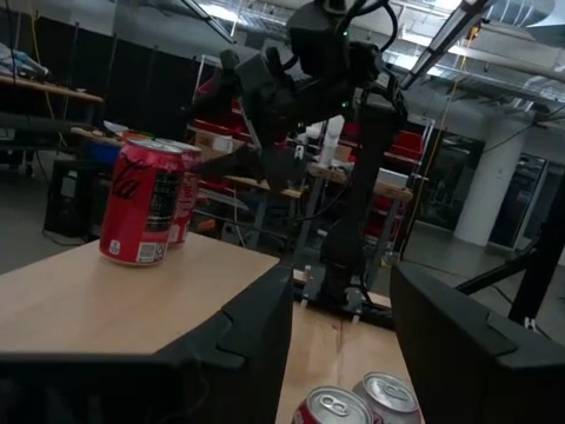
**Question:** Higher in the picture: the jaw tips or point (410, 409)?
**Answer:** In the picture, the jaw tips appear higher than point (410, 409).

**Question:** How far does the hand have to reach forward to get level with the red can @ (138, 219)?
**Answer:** About 25.6 cm, forward only.

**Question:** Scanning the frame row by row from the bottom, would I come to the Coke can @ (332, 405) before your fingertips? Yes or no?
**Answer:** Yes.

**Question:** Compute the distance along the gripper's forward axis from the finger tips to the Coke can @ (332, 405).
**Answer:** About 14.5 cm along the axis.

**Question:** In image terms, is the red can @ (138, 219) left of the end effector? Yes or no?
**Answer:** yes

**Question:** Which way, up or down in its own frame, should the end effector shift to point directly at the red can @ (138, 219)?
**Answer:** For pointing at the red can @ (138, 219), the required vertical shift in the gripper's frame is down.

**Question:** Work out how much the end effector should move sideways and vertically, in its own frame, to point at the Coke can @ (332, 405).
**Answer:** It's 0.8 cm to the right and 20.0 cm down in the gripper's frame.

